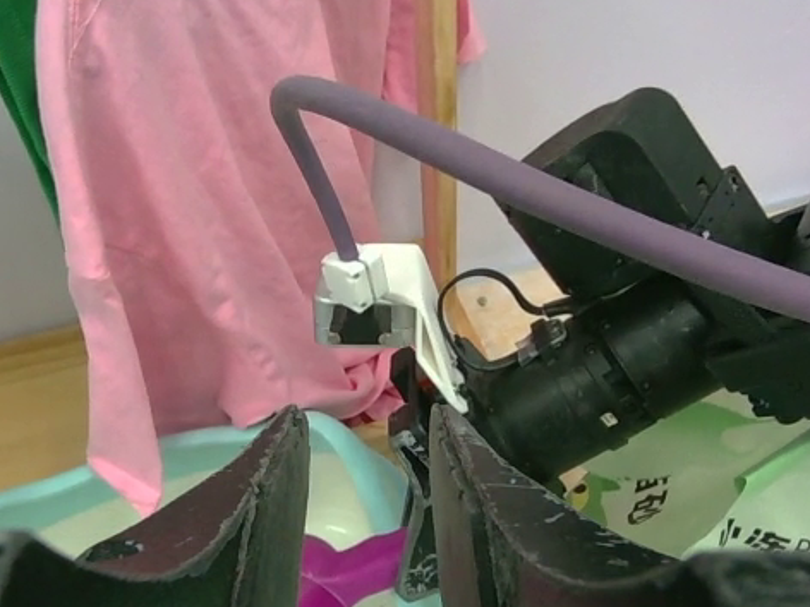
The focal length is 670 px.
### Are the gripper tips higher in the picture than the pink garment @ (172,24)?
no

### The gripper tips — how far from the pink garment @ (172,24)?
0.248 meters

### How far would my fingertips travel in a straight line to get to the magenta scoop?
0.232 meters

